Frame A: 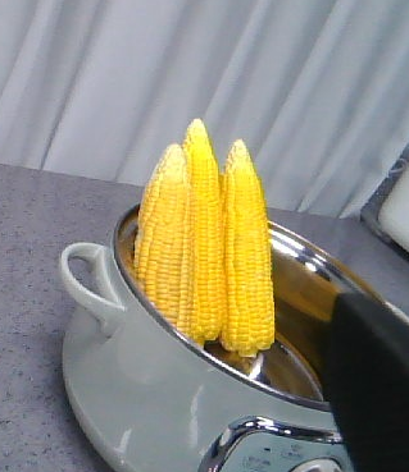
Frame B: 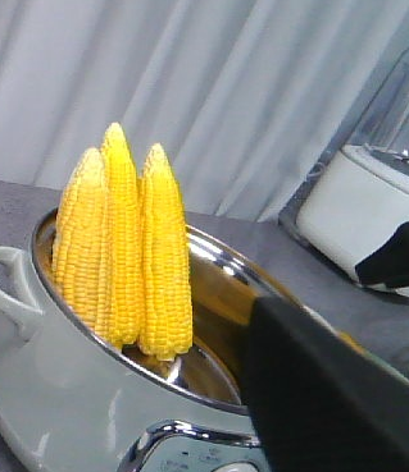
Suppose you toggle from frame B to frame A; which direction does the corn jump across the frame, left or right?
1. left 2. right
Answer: 2. right
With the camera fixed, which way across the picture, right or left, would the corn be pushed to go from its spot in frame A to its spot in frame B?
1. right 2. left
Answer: 2. left
